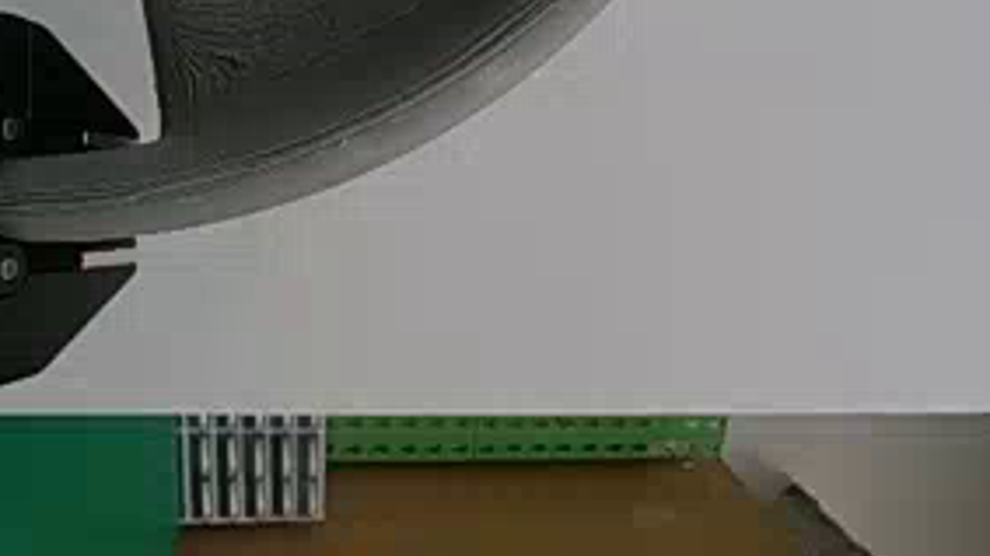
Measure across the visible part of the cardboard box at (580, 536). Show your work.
Physical size ≈ 100.9 cm
Edges: (183, 536), (795, 536)
Size in pixels = 795 - 183 = 612 px
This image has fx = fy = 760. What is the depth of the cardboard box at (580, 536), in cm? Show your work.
Depth = focal length * physical size / size in pixels = 760 * 100.9 / 612 = 125.3 cm
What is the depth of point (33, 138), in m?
0.125
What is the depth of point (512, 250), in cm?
38.0
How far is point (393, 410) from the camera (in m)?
0.394
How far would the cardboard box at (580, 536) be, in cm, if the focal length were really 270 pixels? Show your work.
Depth = focal length * physical size / size in pixels = 270 * 100.9 / 612 = 44.5 cm
